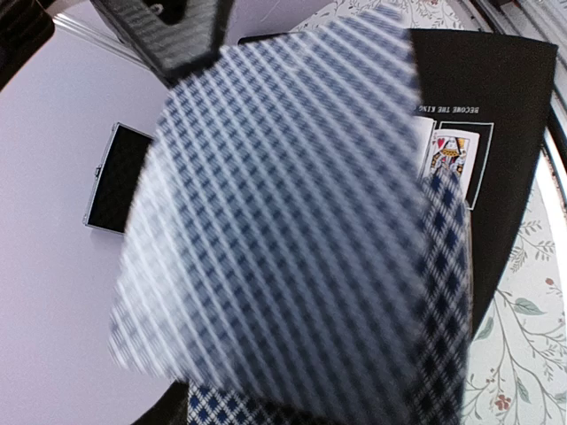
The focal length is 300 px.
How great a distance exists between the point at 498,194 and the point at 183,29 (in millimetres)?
294

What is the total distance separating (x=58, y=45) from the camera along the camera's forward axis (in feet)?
1.797

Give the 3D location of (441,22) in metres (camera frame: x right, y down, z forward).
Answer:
(0.235, -0.272, 0.342)

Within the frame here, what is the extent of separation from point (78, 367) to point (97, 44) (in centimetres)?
79.0

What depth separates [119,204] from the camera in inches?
20.64

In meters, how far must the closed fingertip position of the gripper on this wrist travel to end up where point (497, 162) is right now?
0.282

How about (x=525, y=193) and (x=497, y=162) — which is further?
(x=497, y=162)

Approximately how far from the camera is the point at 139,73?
28.60 inches

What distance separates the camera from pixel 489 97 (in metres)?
0.264

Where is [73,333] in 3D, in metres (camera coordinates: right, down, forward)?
(-0.409, 0.245, 0.461)

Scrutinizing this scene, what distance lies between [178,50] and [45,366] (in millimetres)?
633

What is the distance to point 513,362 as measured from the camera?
0.197 metres

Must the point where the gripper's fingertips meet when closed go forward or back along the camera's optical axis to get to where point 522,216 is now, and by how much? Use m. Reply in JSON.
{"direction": "forward", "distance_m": 0.123}

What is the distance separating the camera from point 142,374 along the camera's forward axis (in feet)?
1.765

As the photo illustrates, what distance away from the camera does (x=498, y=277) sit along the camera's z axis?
0.222m

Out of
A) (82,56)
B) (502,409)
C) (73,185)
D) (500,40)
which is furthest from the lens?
(82,56)

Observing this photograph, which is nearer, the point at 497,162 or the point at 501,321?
the point at 501,321

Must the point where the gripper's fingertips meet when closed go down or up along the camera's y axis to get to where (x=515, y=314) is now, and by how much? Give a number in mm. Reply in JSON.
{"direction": "down", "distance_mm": 47}

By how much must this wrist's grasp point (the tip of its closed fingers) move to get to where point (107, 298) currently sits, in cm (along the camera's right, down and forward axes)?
(-36.2, 13.6, 44.6)

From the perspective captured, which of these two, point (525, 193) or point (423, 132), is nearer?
point (525, 193)

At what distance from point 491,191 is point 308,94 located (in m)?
0.283

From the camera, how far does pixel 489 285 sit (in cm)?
22.7

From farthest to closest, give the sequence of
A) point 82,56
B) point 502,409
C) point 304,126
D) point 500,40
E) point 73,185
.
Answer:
point 82,56 → point 73,185 → point 500,40 → point 502,409 → point 304,126

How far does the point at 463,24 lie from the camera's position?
0.316 m

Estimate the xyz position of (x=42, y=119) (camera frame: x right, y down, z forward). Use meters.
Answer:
(-0.529, -0.196, 0.504)

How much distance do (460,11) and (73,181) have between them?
2.562 feet

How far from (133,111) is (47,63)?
0.271m
